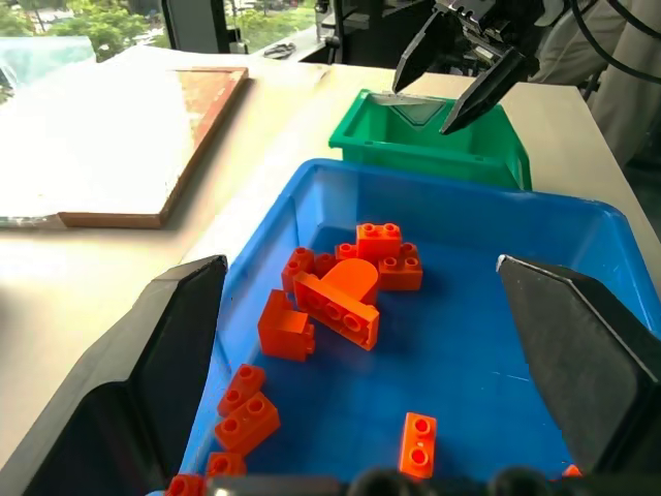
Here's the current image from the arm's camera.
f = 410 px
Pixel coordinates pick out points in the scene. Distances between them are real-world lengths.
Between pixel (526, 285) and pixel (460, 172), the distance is 0.23 m.
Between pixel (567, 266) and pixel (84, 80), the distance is 0.65 m.
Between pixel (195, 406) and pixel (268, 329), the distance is 0.16 m.
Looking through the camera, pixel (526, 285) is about 0.09 m away.
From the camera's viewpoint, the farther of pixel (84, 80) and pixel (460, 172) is pixel (84, 80).
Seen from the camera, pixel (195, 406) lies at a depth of 0.08 m.
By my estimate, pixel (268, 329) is 0.23 m from the camera.
